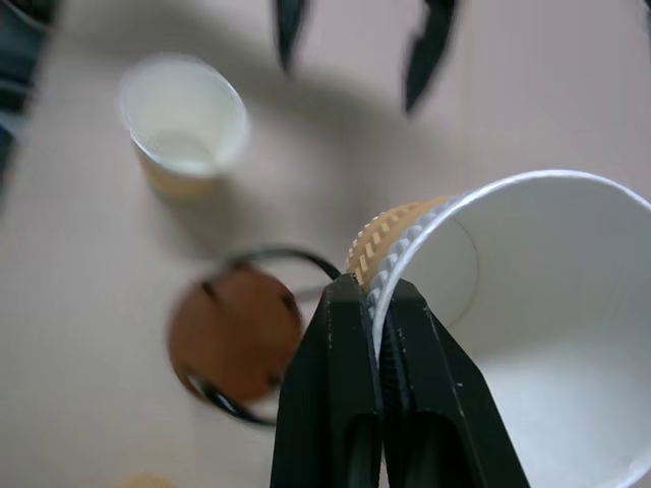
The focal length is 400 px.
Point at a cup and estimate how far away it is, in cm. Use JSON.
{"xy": [186, 121], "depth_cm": 30.8}
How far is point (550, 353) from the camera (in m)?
0.12
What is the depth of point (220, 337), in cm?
30.2
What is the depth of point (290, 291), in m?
0.34
